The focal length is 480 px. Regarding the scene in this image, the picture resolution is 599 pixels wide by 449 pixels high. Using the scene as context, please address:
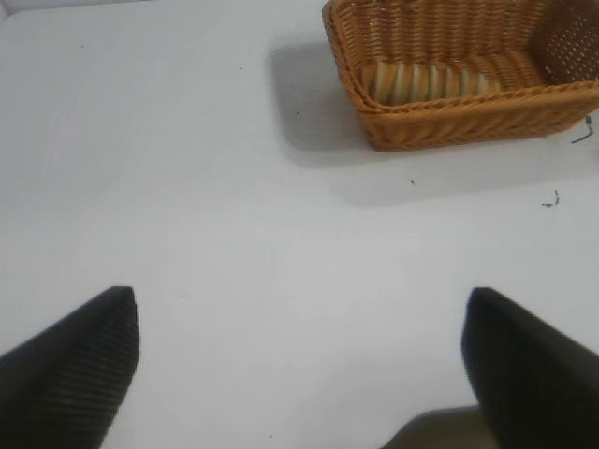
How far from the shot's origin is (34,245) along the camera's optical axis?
39.7 cm

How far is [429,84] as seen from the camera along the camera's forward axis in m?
0.434

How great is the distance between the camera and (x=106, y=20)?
0.578m

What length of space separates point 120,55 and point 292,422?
0.431 metres

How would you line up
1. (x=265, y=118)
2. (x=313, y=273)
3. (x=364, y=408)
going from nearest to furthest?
(x=364, y=408), (x=313, y=273), (x=265, y=118)

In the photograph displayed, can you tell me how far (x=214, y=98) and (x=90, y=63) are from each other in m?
0.154

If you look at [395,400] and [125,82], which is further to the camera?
[125,82]

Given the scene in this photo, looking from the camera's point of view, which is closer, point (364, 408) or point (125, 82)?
point (364, 408)

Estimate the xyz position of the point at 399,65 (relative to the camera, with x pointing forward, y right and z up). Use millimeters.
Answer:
(440, 85, 134)

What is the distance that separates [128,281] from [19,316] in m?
0.080

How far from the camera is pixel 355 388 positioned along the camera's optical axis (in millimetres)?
324

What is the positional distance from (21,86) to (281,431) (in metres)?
0.440

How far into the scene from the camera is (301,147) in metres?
0.456

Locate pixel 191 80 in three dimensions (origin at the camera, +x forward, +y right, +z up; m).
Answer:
(0.513, -0.121, 0.139)

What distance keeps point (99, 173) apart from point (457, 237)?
31.8 cm

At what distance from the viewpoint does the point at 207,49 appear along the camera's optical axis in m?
0.545

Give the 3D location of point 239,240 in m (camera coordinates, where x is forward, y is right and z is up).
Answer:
(0.395, -0.054, -0.024)

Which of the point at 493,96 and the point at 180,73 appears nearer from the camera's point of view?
the point at 493,96

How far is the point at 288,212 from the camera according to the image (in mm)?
411

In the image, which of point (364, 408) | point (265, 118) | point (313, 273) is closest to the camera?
point (364, 408)

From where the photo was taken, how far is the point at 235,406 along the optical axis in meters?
0.319

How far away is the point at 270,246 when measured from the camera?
0.391 m

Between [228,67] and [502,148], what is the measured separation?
0.959ft
